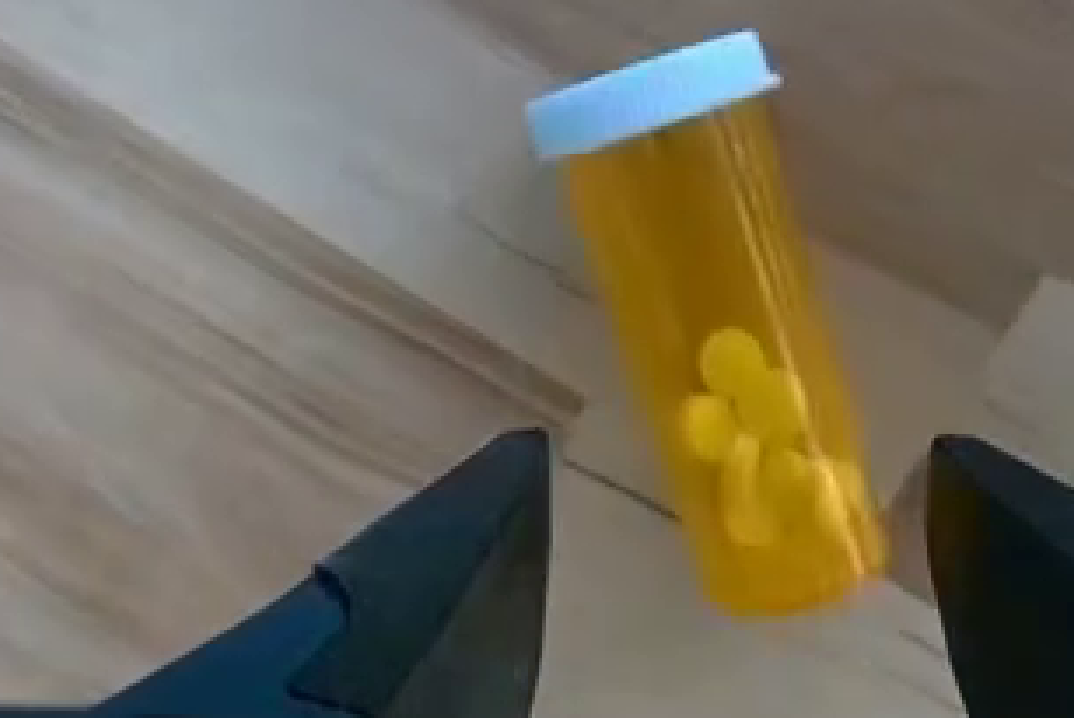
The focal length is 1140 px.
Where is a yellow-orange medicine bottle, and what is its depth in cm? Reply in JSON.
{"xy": [652, 134], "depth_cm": 12.3}
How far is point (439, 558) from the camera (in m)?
0.08
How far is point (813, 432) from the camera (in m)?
0.12
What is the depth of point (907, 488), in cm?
15.0
